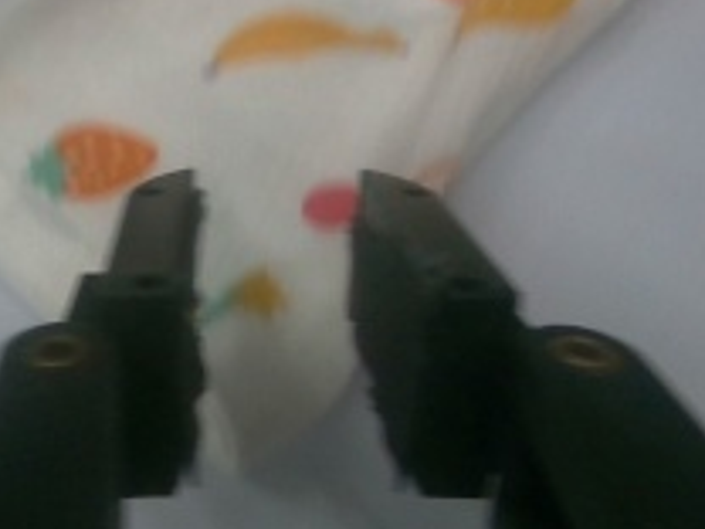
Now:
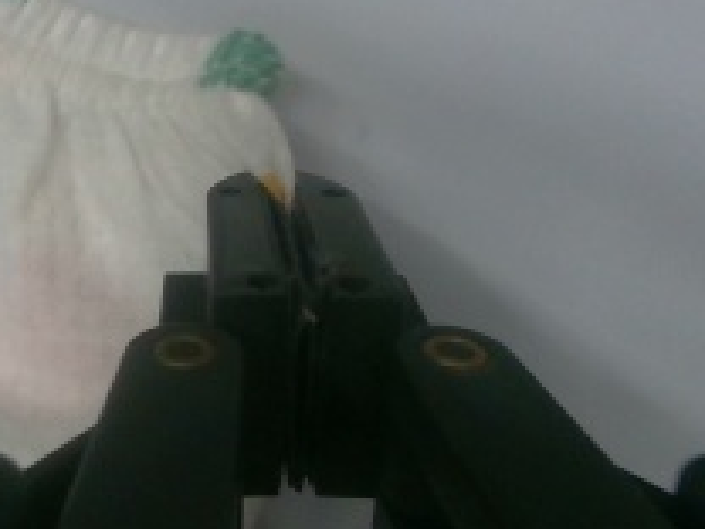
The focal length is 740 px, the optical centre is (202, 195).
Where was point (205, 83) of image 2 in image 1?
out of view
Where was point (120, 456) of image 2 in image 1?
on the gripper
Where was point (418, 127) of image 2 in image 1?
out of view
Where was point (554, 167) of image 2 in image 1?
out of view
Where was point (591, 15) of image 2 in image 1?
out of view
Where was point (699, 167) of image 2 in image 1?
out of view
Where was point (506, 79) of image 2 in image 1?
out of view
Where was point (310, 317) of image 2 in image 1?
on the gripper
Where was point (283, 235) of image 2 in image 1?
on the gripper
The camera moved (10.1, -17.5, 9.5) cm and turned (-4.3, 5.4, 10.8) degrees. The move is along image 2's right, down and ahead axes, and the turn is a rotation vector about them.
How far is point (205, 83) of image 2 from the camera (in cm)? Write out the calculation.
Same point in image 1: out of view, so can't triangulate
Estimated depth ~ 11.3 cm
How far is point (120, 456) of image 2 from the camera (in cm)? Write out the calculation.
Same point in image 1: it moves with the camera, so can't triangulate
Estimated depth ~ 6.1 cm
